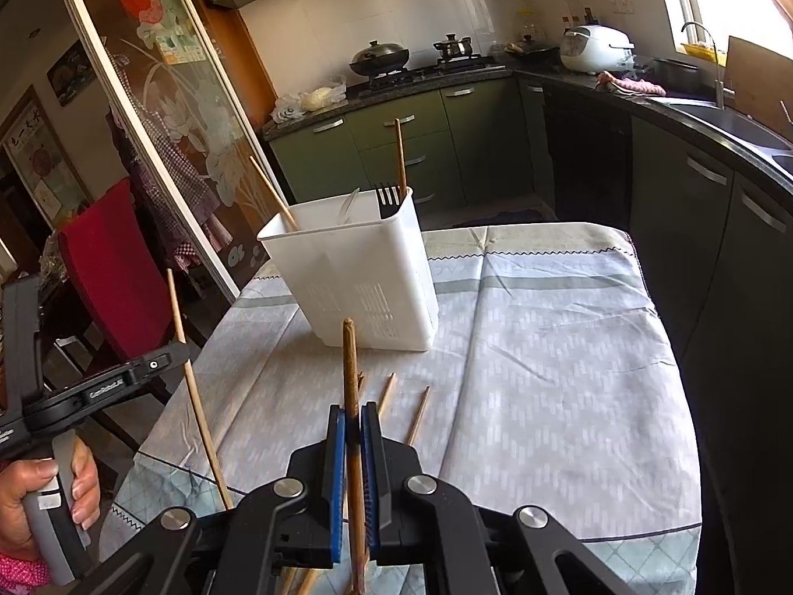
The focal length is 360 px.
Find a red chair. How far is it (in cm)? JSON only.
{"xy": [111, 273], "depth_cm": 96.0}
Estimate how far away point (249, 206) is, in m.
1.365
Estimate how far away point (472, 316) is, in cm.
37.5
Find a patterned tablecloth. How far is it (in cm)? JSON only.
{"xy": [554, 384], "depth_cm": 28.1}
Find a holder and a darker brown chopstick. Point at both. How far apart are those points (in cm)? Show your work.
Holder: pixel (362, 291), depth ≈ 32.5 cm
Darker brown chopstick: pixel (353, 366), depth ≈ 14.2 cm
Difference in the image plane ≈ 5.2 cm
Depth difference = 32.5 - 14.2 = 18.3 cm
Distance = sqrt(difference in the image plane^2 + depth difference^2) = sqrt(5.2^2 + 18.3^2) = 19.0 cm
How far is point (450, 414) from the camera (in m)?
0.302
